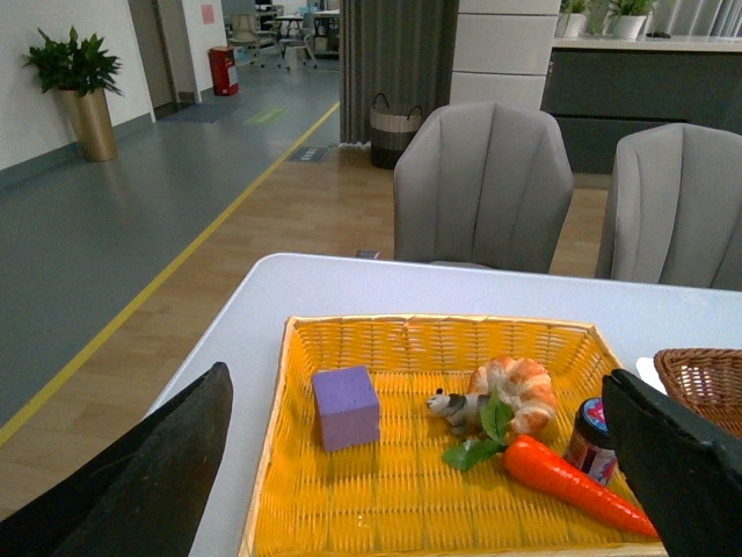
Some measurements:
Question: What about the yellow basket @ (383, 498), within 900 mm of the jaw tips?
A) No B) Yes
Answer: B

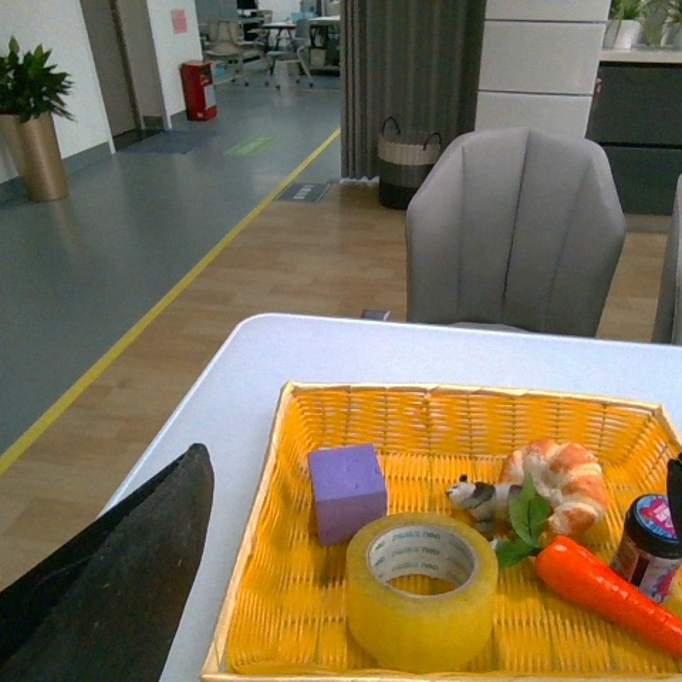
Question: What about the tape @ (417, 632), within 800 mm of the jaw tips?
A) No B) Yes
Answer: B

